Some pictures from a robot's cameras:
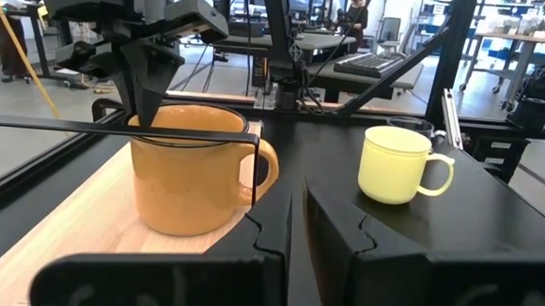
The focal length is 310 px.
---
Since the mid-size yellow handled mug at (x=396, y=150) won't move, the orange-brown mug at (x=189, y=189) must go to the right in the image to meet it.
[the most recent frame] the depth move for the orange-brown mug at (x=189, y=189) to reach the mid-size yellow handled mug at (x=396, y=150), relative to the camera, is farther
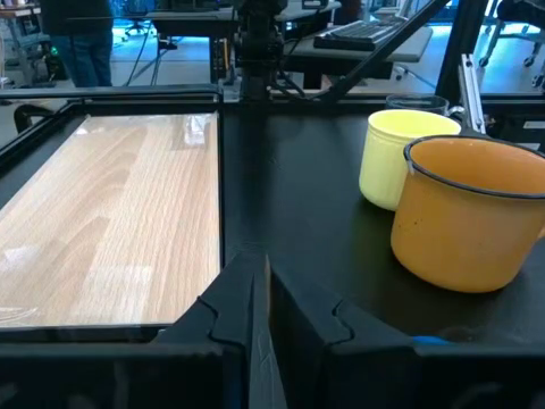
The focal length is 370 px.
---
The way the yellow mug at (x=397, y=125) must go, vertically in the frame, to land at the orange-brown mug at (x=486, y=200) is down.
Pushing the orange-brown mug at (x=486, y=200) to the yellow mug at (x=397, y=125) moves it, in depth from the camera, farther
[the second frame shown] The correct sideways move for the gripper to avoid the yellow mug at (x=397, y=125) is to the left.
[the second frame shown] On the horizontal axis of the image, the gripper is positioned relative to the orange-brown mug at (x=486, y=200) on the left.
